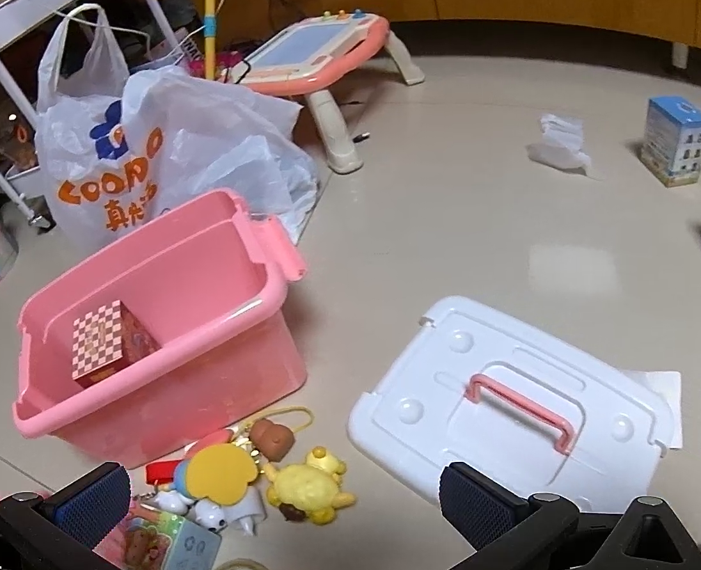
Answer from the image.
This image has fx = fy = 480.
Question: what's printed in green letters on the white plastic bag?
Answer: the letters are orange, not green

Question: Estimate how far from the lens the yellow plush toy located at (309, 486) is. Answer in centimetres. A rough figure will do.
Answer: 36 cm

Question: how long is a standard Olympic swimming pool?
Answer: An Olympic pool is 50 metres long.

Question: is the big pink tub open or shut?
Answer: open, lid is off

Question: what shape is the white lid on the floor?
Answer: It's a rectangle with rounded corners.

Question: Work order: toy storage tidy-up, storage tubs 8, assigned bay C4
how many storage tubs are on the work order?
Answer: 8 tubs

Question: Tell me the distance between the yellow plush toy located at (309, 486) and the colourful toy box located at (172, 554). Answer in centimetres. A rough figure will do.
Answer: 13 cm

